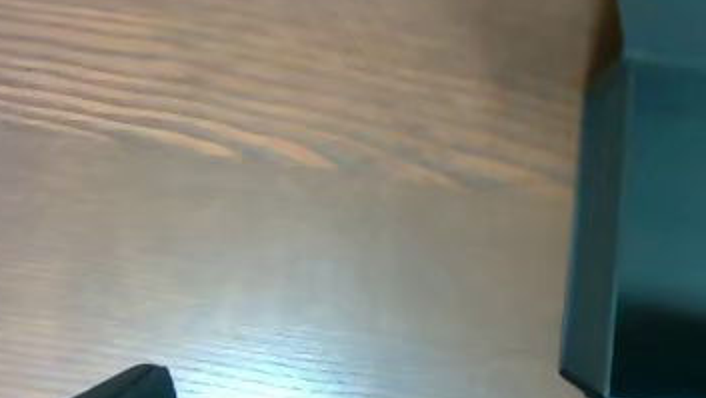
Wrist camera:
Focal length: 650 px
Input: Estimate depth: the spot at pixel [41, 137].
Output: ~0.427 meters
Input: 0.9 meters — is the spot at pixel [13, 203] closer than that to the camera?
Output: yes
